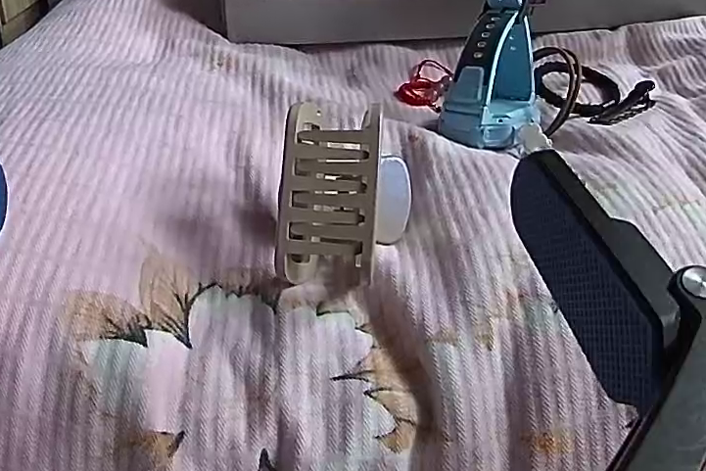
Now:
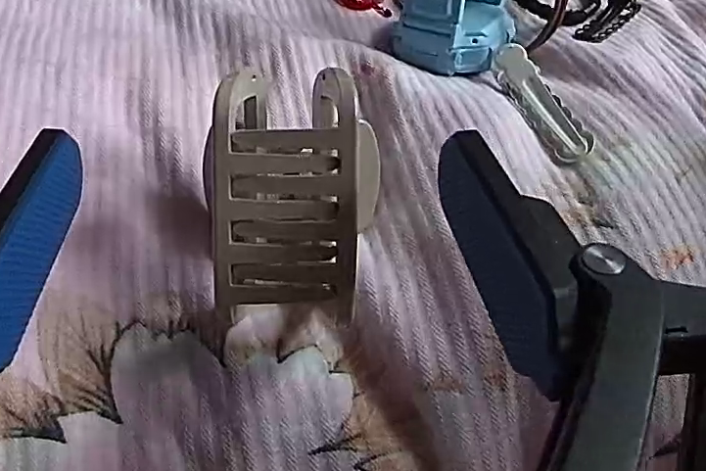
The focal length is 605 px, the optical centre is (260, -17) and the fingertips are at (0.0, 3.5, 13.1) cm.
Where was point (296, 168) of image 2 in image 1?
[342, 156]
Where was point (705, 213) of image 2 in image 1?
[678, 236]
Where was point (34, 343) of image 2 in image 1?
[136, 280]
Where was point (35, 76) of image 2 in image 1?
[160, 121]
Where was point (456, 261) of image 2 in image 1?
[461, 256]
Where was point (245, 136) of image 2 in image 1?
[308, 134]
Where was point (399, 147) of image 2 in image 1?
[429, 187]
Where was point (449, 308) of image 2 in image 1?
[452, 287]
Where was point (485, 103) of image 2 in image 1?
[503, 164]
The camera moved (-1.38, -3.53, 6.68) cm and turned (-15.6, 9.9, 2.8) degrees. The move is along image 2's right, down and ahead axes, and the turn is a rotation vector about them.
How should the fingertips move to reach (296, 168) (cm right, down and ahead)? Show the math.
Same point in image 1: (342, 156)
Lens distortion: small
Without the rotation = (342, 156) rotated by (15.6, -9.9, -2.8) degrees = (239, -16)
Disparity in y = -16 - 168 = -184 px
Pixels from centre = -16 - (-17) = 1 px
Depth = (focal length × move down - pixels from centre × move ahead) / disparity = (605 × (-3.53) - 1 × 6.68) / (-184) = (-2135.65 - 6.68) / (-184) = -2142.33 / (-184) = 11.6 cm
Right of the camera = (x - centre x) × depth / focal length = (296 - 260) × 11.6 / 605 = 0.7 cm
Down from the camera = (y - centre y) × depth / focal length = (168 - (-17)) × 11.6 / 605 = 3.5 cm
From the fingertips = (right, down, depth) - fingertips = (0.7, 3.5, 11.6) - (0.0, 3.5, 13.1) = (0.7, 0.0, -1.5) cm
Is that point where the fingertips would close? yes
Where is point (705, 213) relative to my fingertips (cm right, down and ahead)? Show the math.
Same point in image 1: (678, 236)
Lens distortion: significant, but it mostly cancels in the depth
Without the rotation = (678, 236) rotated by (15.6, -9.9, -2.8) degrees = (525, 29)
Disparity in y = 29 - 213 = -184 px
Pixels from centre = 29 - (-17) = 46 px
Depth = (focal length × move down - pixels from centre × move ahead) / disparity = (605 × (-3.53) - 46 × 6.68) / (-184) = (-2135.65 - 307.28) / (-184) = -2442.93 / (-184) = 13.3 cm
Right of the camera ≈ 13.2 cm
Down from the camera ≈ 6.8 cm
From the fingertips = (right, down, depth) - fingertips = (13.2, 6.8, 13.3) - (0.0, 3.5, 13.1) = (13.2, 3.3, 0.2) cm
Is that point where the fingertips would close? no
